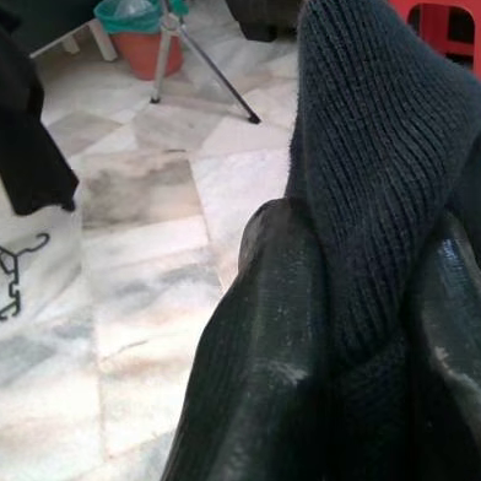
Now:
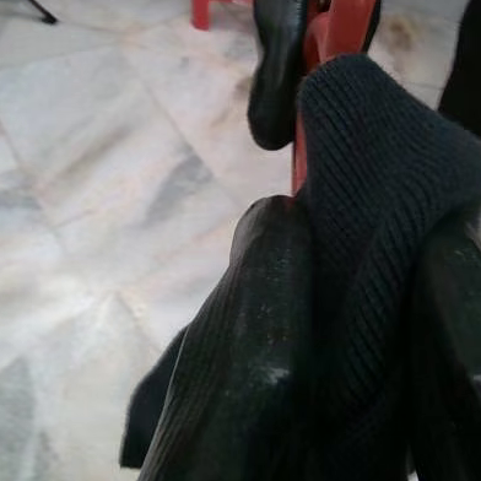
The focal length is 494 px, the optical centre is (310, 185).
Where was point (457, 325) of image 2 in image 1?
on the gripper
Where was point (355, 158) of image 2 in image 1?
moved
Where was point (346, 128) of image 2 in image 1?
moved
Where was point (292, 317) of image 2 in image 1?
on the gripper
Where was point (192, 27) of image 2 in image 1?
hidden
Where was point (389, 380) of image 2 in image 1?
on the gripper
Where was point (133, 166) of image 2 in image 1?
hidden
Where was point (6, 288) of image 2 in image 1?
[180, 355]
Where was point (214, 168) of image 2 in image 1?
hidden
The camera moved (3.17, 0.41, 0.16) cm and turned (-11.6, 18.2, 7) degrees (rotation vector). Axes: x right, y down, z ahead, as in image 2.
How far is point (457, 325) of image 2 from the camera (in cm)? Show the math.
In image 1: it moves with the camera, so can't triangulate
Estimated depth: about 5.7 cm
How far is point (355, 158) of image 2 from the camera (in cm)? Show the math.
In image 1: it moved, so can't triangulate
Estimated depth: about 7.2 cm
